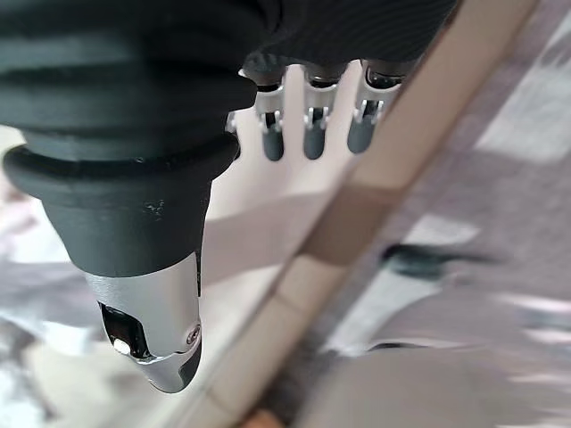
Estimate, in the real 3D scene, the distance from point (362, 173) to point (15, 233).
[a] 0.37 m [b] 0.21 m
Answer: [a] 0.37 m
Of point (362, 173) and point (439, 225), which has the smaller depth?
[a] point (362, 173) [b] point (439, 225)
Answer: [a] point (362, 173)
Using depth, how far is point (439, 225) from point (283, 251)?
[a] 0.54 m [b] 1.15 m [c] 0.37 m [d] 0.79 m
Answer: [c] 0.37 m
